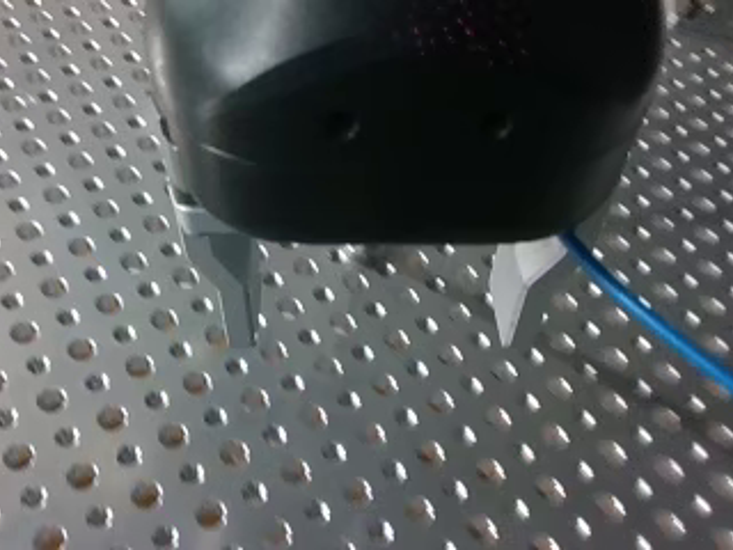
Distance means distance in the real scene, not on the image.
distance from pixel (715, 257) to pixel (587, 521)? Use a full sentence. A string stretched from pixel (715, 257) to pixel (587, 521) would measure 0.14 meters.
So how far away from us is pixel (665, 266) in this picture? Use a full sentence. Pixel (665, 266) has a depth from the camera of 0.30 meters.
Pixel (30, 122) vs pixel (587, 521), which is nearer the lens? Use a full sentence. Checking pixel (30, 122) against pixel (587, 521), the one with less depth is pixel (587, 521).
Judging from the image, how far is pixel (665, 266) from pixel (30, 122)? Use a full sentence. A straight line from pixel (665, 266) to pixel (30, 122) would be 0.27 meters long.
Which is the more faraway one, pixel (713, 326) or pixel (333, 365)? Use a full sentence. Looking at pixel (713, 326) and pixel (333, 365), the one further back is pixel (713, 326).
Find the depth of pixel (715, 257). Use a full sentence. From the viewpoint of this photo, pixel (715, 257) is 0.31 meters away.
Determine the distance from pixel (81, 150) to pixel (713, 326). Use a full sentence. A straight line from pixel (81, 150) to pixel (713, 326) would be 0.26 meters long.
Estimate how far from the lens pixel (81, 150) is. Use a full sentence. In this image, the depth of pixel (81, 150) is roughly 0.28 meters.
